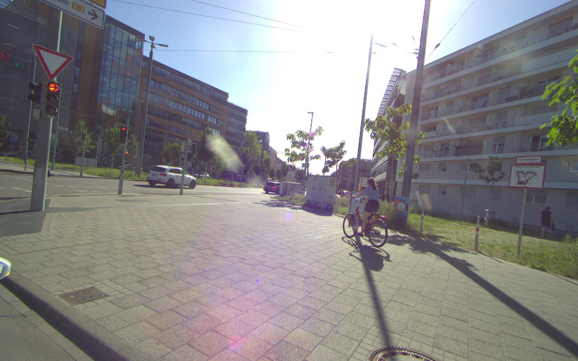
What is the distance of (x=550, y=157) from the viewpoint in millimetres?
29126

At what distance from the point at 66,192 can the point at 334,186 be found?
1269 cm

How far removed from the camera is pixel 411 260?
6.42 meters

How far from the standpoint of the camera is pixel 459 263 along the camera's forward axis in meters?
6.48

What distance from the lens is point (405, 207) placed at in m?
11.8

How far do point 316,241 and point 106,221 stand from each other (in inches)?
202

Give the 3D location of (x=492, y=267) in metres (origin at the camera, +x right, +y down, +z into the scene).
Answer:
(4.35, 1.65, 6.41)

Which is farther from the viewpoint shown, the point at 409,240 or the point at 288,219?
the point at 288,219

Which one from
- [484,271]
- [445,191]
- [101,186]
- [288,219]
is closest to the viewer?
[484,271]

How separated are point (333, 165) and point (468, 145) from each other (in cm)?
2023

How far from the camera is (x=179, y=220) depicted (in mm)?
8340

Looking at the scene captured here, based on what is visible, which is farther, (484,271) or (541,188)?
(541,188)

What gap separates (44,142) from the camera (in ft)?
173

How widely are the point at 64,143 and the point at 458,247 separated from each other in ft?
232

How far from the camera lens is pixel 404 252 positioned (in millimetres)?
7100

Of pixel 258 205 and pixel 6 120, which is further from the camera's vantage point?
pixel 6 120

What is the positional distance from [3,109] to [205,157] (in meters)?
37.1

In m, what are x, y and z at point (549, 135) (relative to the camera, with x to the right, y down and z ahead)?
(7.22, -1.41, 8.26)

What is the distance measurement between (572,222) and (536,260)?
91.4 feet

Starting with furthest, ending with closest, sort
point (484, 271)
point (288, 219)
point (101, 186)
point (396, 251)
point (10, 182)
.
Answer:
point (101, 186), point (10, 182), point (288, 219), point (396, 251), point (484, 271)

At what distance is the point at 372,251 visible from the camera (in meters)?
6.87

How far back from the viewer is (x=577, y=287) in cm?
562

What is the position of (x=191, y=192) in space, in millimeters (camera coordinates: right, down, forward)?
(-7537, 271, 22569)
